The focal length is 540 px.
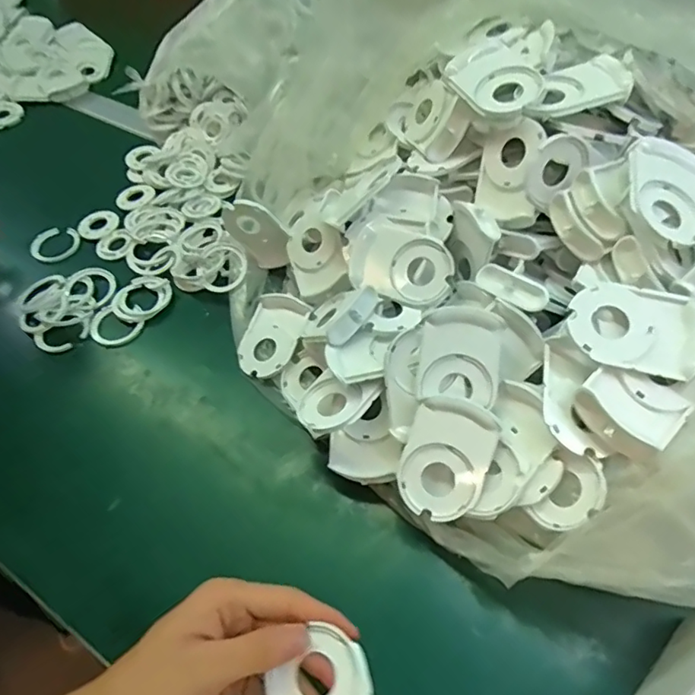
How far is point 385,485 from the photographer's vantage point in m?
0.417

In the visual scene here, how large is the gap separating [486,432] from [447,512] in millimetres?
62

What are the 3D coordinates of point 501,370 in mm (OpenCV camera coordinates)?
(110, 16, 383)

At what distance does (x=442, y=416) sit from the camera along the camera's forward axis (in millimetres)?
368

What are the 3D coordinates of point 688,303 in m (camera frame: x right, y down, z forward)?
(0.218, -0.029, 0.339)

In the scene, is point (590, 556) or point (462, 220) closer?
point (590, 556)

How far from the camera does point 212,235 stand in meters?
0.592

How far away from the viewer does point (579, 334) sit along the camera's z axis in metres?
0.338

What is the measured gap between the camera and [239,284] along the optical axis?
1.768 ft

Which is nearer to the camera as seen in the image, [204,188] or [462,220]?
[462,220]

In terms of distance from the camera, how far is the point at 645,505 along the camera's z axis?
30.2cm

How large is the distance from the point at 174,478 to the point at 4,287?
36.7 centimetres

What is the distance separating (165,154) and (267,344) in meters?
0.337

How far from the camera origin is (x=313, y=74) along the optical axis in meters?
0.537

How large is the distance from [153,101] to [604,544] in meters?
0.720

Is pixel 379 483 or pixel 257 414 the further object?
pixel 257 414

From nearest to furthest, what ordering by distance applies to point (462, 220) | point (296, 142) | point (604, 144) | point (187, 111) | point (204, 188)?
1. point (604, 144)
2. point (462, 220)
3. point (296, 142)
4. point (204, 188)
5. point (187, 111)

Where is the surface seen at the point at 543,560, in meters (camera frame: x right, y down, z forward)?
(0.120, 0.131, 0.329)

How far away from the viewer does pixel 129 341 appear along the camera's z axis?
1.736ft

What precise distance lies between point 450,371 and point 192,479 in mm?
233

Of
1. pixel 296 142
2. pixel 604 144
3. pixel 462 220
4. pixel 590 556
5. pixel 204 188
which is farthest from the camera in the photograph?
pixel 204 188

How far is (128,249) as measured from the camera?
0.590 meters

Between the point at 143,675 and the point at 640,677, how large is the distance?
30.7cm
